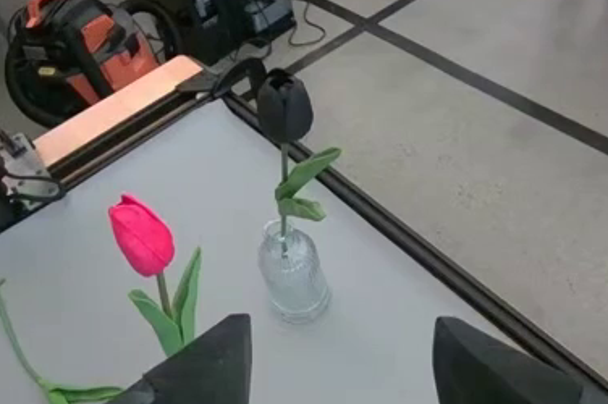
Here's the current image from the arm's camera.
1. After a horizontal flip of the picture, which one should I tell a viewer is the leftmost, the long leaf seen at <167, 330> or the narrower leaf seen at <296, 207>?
the narrower leaf
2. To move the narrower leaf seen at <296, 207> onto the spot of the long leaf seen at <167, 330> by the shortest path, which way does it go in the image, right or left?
left
